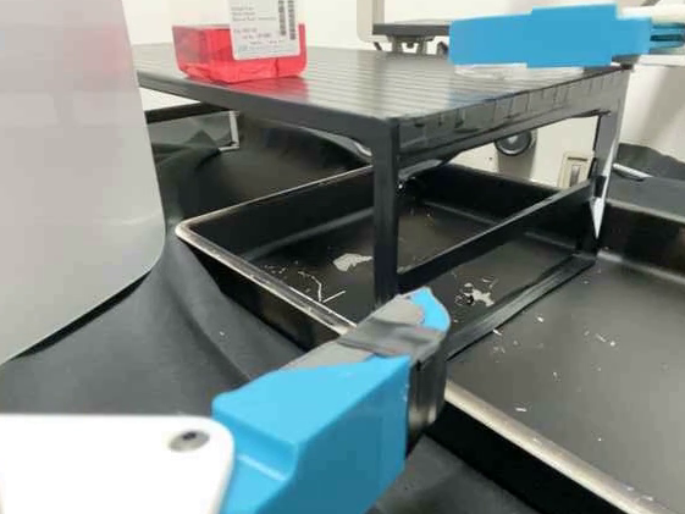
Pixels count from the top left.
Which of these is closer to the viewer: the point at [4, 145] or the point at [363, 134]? Looks like the point at [363, 134].
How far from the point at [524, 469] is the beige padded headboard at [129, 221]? I can't find the beige padded headboard in this picture.
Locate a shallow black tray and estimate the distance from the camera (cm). [576, 381], 28.9 centimeters
